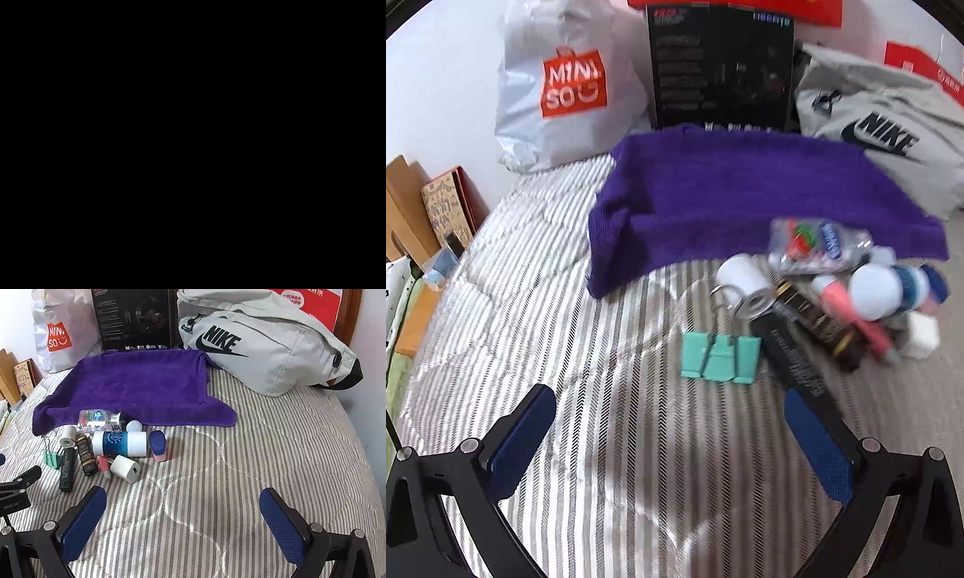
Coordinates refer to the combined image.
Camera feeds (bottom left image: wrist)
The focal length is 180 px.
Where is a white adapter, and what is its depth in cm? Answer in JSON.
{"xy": [125, 468], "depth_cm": 21.6}
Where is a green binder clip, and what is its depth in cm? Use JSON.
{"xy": [52, 459], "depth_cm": 24.2}
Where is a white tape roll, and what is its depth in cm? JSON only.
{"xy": [68, 436], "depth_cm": 25.3}
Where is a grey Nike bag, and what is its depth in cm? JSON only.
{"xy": [261, 340], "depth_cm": 26.9}
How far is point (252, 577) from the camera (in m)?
0.147
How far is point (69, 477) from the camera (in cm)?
22.2
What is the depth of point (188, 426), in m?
0.289
